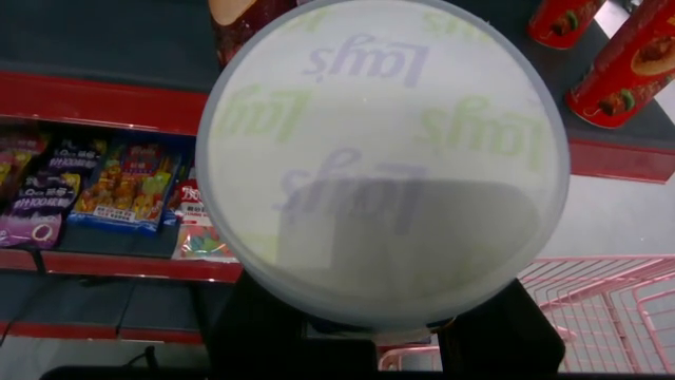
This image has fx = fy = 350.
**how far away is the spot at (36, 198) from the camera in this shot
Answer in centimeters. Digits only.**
67.6

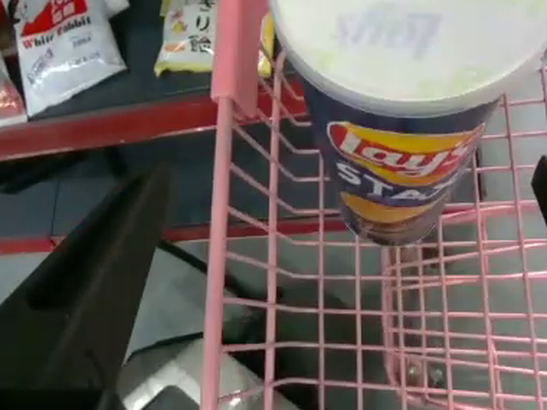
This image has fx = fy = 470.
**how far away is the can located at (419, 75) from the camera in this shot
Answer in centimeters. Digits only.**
10.4

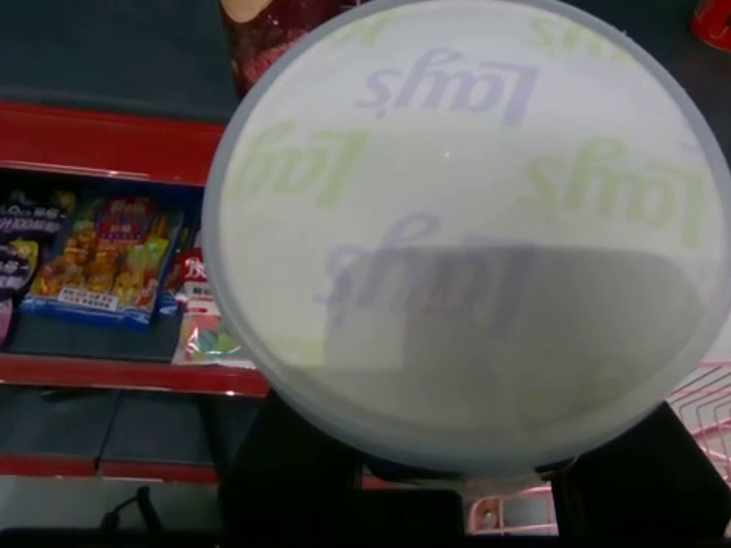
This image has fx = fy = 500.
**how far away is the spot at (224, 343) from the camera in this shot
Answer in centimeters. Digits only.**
68.9

